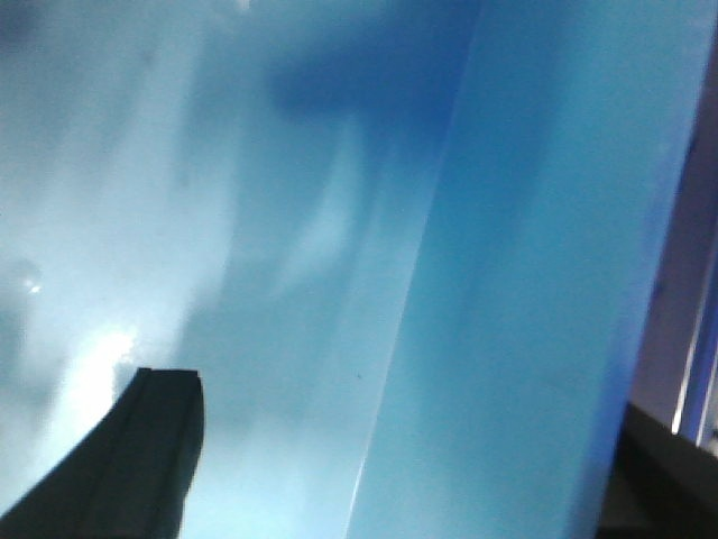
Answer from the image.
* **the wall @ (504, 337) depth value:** 0.100 m.
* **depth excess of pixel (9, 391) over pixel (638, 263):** 0.074 m.
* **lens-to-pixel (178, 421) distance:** 0.088 m.
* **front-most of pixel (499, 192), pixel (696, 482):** Pixel (696, 482).
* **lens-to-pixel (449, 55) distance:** 0.162 m.
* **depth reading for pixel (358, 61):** 0.156 m.
